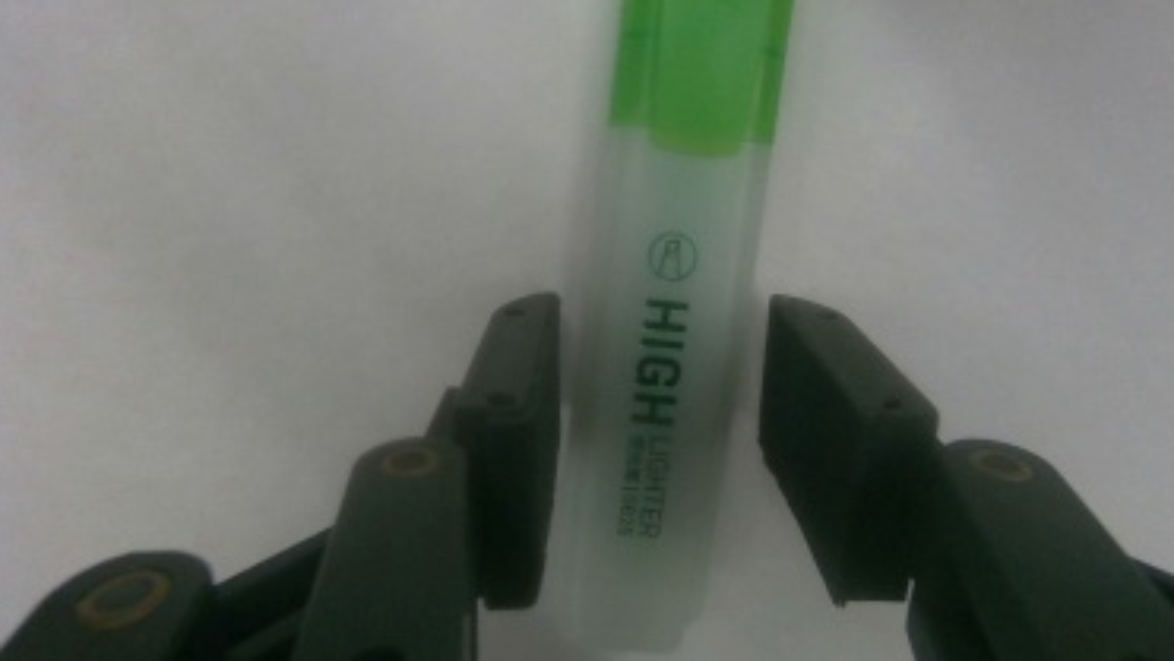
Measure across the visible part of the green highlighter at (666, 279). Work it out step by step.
Physical size ≈ 2.1 cm
Edge pixels: (593, 269), (746, 290)
Size in pixels = √((746 − 593)² + (290 − 269)²) = 154 px
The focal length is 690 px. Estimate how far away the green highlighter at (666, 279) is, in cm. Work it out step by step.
Distance from the camera = focal length × physical size / size in pixels = 690 × 2.1 / 154 = 9.4 cm
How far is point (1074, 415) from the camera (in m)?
0.129
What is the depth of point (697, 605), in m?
0.130
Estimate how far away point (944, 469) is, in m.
0.067
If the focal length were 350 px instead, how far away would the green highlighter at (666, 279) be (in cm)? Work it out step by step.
Distance from the camera = focal length × physical size / size in pixels = 350 × 2.1 / 154 = 4.8 cm
